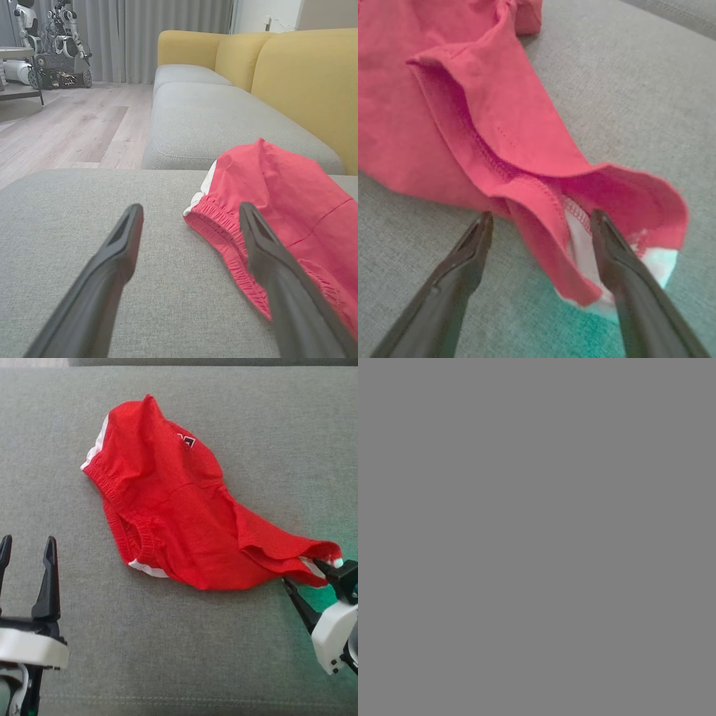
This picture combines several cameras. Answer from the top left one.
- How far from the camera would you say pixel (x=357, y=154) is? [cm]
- About 66.7 centimetres from the camera.
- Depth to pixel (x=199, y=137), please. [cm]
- Pixel (x=199, y=137) sits about 67.3 centimetres away.
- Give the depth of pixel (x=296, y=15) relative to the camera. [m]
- Roughly 1.628 metres from the viewpoint.
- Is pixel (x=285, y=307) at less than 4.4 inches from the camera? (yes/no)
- yes
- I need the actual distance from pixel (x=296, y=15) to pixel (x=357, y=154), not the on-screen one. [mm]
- Roughly 1453 millimetres.
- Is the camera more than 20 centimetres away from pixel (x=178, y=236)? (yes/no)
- yes
